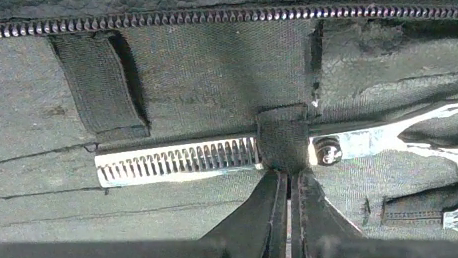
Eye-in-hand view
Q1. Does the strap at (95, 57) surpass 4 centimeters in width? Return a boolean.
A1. false

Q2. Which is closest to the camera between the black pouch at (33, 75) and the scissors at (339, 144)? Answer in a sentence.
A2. Comparing how far the black pouch at (33, 75) and the scissors at (339, 144) are from the camera, the nearer is the black pouch.

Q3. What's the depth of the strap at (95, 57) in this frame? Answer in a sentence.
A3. The z-distance from the camera to the strap at (95, 57) is 109 millimeters.

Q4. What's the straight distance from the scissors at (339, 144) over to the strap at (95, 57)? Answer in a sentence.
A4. The direct distance between the scissors at (339, 144) and the strap at (95, 57) works out to 74 millimeters.

